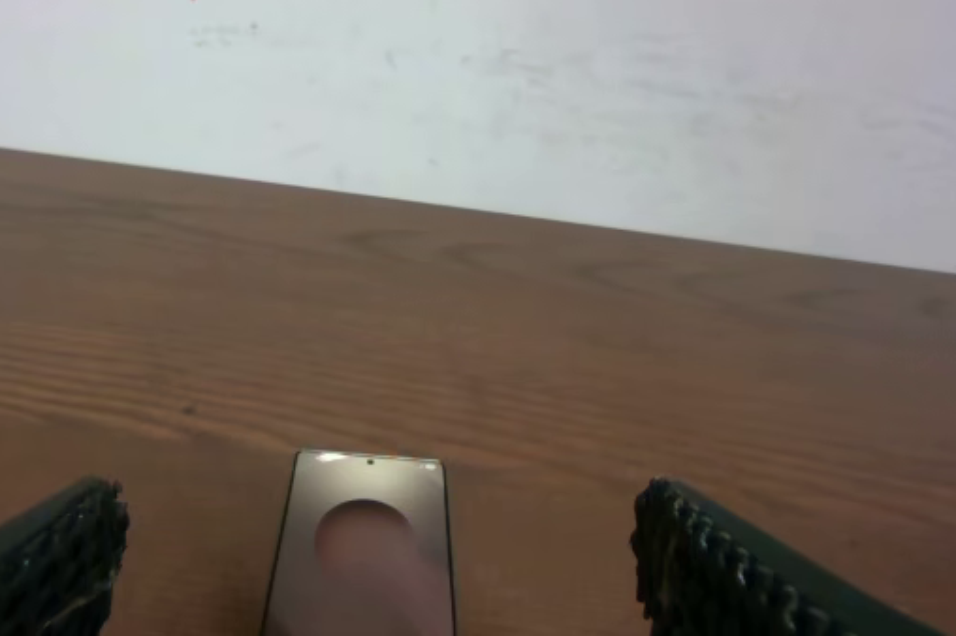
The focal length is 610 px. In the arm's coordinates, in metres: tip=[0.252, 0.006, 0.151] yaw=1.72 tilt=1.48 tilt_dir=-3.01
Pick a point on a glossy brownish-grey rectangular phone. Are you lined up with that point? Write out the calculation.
Glossy brownish-grey rectangular phone: at (364, 563)
Going straight down, the gripper lands: below the image
Gap right in the image ≈ 0.011 m
Gap up in the image ≈ 0.102 m
Image right, in the arm's axes = (cos(yaw), sin(yaw)) = (cos(1.72), sin(1.72)) = (-0.149, 0.989)
Image up, in the arm's axes = (-sin(yaw), cos(yaw)) = (-0.989, -0.149)
Move = gap right · image right + gap up · image up = 0.011 · (-0.149, 0.989) + 0.102 · (-0.989, -0.149) = (-0.103, -0.004) m
Goal = tip + move = (0.252, 0.006) + (-0.103, -0.004) = (0.149, 0.002) m
Length of the move = √((-0.103)² + (-0.004)²) = 0.103 m
Lined up (within 0.02 m)? 0.103 ≥ 0.02, so no
